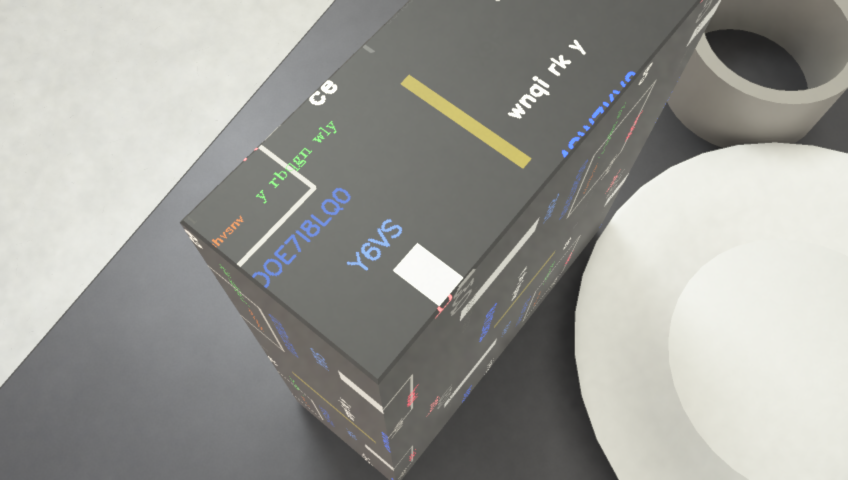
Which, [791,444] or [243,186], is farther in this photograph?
[791,444]

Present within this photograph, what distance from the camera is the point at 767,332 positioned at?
38.1 centimetres

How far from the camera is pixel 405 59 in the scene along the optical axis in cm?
20.0

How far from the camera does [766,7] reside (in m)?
0.44

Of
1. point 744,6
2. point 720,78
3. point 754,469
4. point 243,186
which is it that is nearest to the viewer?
point 243,186

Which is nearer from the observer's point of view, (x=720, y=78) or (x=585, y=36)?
(x=585, y=36)

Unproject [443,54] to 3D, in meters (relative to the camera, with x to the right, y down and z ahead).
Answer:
(0.005, -0.048, 0.201)

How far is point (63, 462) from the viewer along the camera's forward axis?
0.36 metres

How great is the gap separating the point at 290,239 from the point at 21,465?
254 mm

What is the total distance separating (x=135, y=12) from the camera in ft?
4.37

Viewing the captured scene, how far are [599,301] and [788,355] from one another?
9.6 cm

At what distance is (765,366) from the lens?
37.4 cm

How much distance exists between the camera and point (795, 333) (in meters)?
0.38

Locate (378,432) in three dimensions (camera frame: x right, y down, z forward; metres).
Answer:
(-0.014, 0.058, 0.237)

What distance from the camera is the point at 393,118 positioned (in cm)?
19.3

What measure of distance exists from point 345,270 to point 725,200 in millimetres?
283

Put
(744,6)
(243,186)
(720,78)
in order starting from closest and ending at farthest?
1. (243,186)
2. (720,78)
3. (744,6)

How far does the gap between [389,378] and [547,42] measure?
0.315ft

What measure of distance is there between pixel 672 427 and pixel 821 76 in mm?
215

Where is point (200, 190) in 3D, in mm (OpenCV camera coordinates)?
(-118, -26, 412)

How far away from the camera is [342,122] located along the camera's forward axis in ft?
0.63

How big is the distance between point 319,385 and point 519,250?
0.262ft

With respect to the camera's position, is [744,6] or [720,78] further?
[744,6]
